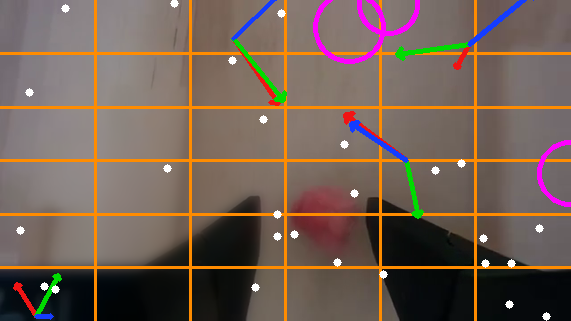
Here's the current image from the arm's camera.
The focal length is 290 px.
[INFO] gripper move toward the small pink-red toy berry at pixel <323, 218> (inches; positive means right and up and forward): +0.2, -0.3, +0.4
